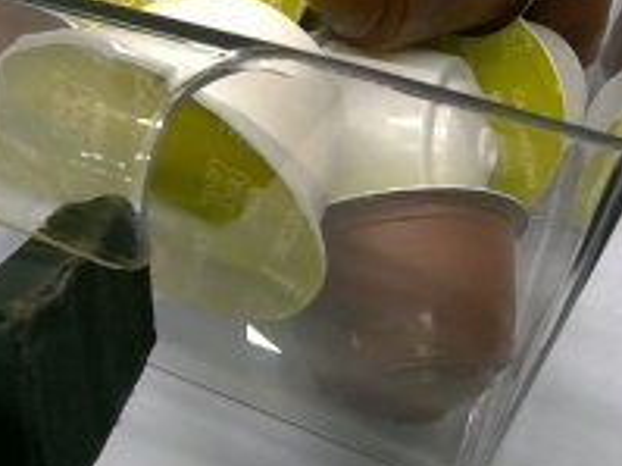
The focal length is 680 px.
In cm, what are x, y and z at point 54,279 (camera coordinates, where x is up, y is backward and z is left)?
(-0.5, -7.3, 2.7)

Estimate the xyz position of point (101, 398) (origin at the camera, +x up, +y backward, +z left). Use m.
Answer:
(-0.019, -0.081, 0.024)

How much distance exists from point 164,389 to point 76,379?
86 millimetres

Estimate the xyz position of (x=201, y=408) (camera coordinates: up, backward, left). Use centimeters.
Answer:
(-3.9, -15.6, 2.4)

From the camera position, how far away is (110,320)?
0.083 m

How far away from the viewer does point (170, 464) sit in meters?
0.148

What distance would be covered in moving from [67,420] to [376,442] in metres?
0.081

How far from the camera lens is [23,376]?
2.60 inches

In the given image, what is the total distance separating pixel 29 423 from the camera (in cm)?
6.8

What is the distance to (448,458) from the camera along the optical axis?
0.435 ft

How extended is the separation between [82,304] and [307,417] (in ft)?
0.257

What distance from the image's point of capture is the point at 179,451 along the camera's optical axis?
0.150 m

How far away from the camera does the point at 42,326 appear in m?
0.068

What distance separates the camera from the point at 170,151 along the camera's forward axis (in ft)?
0.238

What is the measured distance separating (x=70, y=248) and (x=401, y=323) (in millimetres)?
39

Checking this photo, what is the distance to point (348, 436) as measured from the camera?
144 millimetres

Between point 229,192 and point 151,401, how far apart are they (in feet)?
0.318
